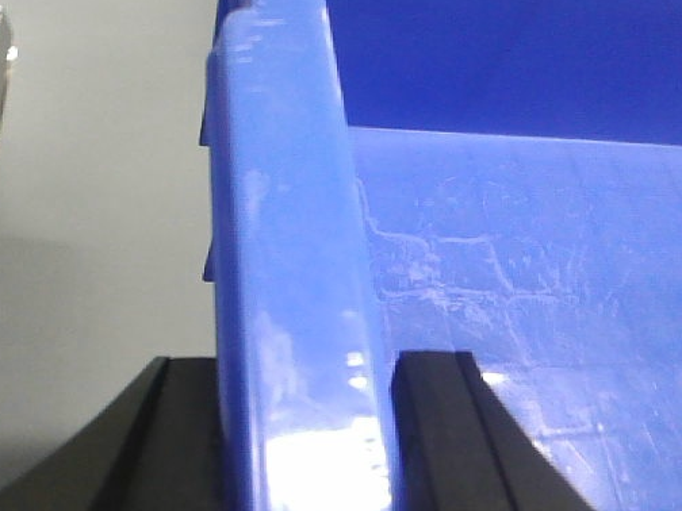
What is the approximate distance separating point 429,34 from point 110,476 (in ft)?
0.730

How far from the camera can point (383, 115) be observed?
0.338 metres

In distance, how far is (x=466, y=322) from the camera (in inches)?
11.53

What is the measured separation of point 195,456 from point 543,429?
25.1 centimetres

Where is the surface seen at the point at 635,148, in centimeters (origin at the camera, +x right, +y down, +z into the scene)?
(15.9, -5.9, 37.2)

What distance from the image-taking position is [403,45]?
27.8 cm

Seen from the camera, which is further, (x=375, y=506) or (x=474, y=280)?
(x=474, y=280)

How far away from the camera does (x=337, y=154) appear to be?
11.2cm

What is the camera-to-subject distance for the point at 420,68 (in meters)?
0.281

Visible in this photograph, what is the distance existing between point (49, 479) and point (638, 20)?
0.955ft

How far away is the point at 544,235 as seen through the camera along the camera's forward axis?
0.319 meters

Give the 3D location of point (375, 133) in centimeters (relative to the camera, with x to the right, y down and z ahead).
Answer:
(1.8, -6.3, 34.1)

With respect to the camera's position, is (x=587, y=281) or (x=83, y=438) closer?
(x=83, y=438)

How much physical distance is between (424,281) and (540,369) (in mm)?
65

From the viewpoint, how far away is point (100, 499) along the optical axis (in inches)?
2.91

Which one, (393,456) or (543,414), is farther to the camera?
(543,414)

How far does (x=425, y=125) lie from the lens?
32.6 centimetres
